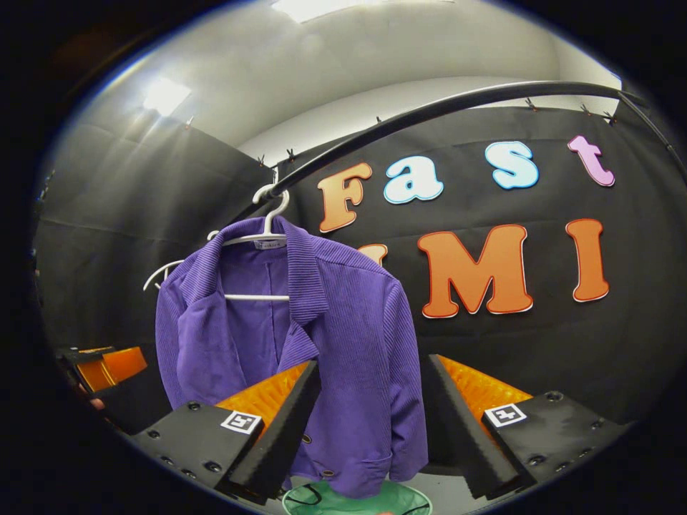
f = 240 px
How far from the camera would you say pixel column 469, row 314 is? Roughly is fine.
64cm, roughly.
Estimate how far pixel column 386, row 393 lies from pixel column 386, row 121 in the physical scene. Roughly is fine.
~38cm
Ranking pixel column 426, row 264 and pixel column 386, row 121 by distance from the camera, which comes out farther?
The more distant is pixel column 426, row 264.
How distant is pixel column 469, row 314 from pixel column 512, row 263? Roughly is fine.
Around 24cm.
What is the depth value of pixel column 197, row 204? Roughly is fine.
About 87cm.
